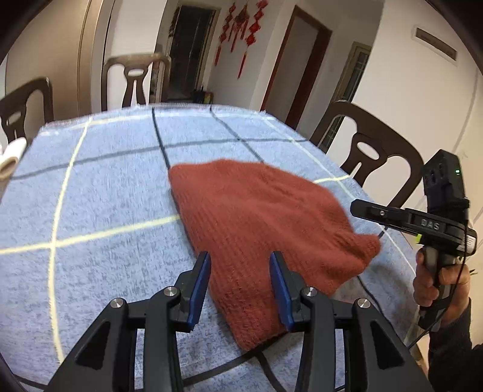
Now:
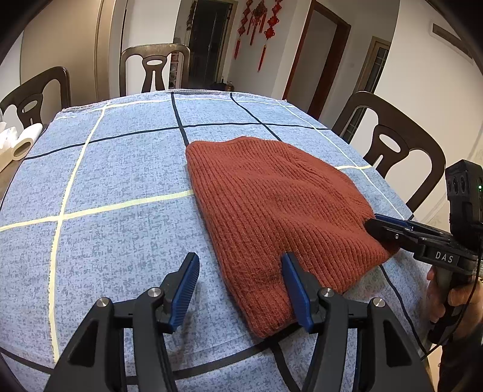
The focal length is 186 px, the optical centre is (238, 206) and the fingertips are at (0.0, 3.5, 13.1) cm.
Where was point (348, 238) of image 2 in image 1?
[324, 255]
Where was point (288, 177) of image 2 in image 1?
[266, 199]
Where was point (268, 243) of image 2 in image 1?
[249, 265]
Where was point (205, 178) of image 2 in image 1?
[188, 202]
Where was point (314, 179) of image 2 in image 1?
[291, 200]
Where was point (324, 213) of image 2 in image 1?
[300, 232]
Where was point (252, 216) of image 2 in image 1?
[234, 239]
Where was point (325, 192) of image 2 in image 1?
[301, 212]
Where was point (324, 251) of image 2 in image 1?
[302, 269]
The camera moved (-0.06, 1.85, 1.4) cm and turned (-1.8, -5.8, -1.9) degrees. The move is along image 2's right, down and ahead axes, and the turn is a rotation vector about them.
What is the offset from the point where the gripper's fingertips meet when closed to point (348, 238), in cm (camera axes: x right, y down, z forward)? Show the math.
Same point in image 1: (324, 255)
Lens distortion: too large to triangulate
Estimated depth: about 13.0 cm
Right of the camera: about 8.9 cm
Down from the camera: about 2.6 cm
Offset = (right, down, depth) - fingertips = (8.9, 2.6, 13.0) - (0.0, 3.5, 13.1) = (8.9, -0.9, -0.1) cm
Between the fingers? no
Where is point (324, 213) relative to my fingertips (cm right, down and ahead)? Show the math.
Same point in image 1: (300, 232)
Lens distortion: too large to triangulate
Estimated depth: about 15.2 cm
Right of the camera: about 7.5 cm
Down from the camera: about 0.5 cm
Offset = (right, down, depth) - fingertips = (7.5, 0.5, 15.2) - (0.0, 3.5, 13.1) = (7.5, -3.0, 2.1) cm
Between the fingers? no
